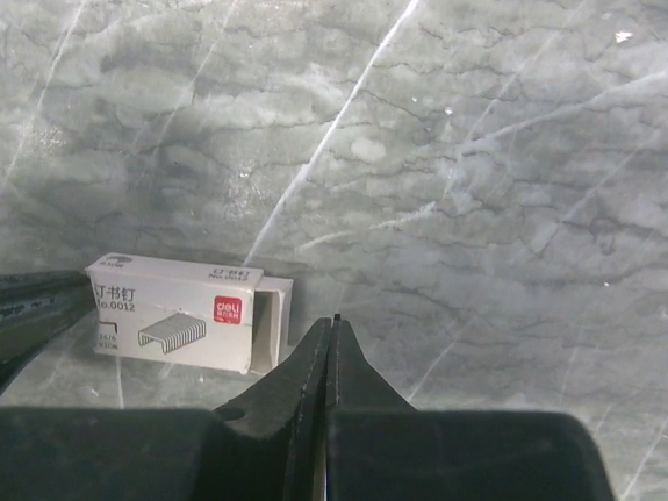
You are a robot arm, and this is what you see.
the small beige staple box overall length = 6.0 centimeters
measured depth of the small beige staple box = 14.2 centimeters
required jaw opening for the small beige staple box = 3.3 centimeters
